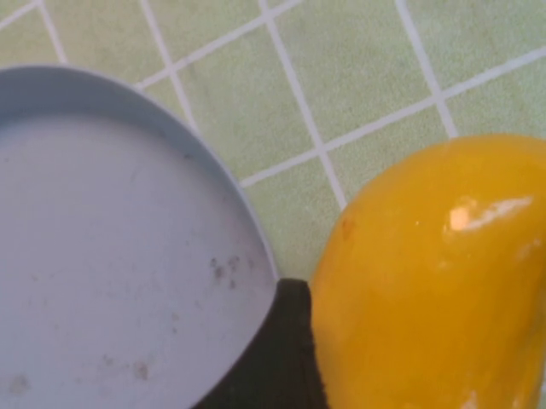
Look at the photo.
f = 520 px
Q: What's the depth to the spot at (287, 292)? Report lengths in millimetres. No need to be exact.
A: 103mm
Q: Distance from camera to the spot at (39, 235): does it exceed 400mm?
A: no
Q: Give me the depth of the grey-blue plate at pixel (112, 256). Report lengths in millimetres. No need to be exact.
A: 216mm
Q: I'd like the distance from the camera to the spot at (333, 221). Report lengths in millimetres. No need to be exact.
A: 190mm
